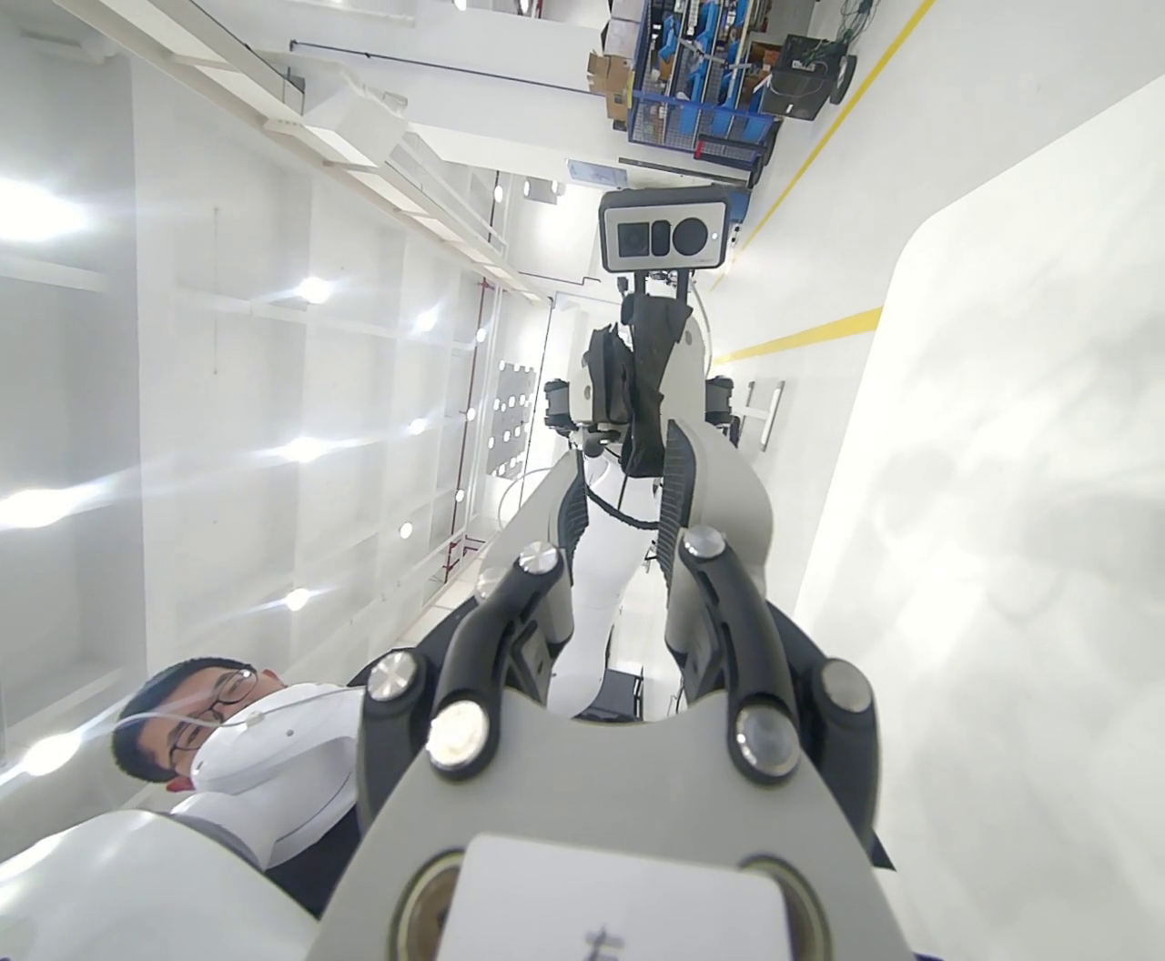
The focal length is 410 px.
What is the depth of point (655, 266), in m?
0.222
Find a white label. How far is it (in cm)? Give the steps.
Position in the image: (523, 899)
Opposite edges: (454, 897), (782, 897)
Size in the image = 782 - 454 = 328 px
True size ≈ 3.7 cm
Depth = focal length * true size / size in the image = 410 * 3.7 / 328 = 4.6 cm
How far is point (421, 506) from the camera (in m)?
7.054
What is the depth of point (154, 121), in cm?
359.1
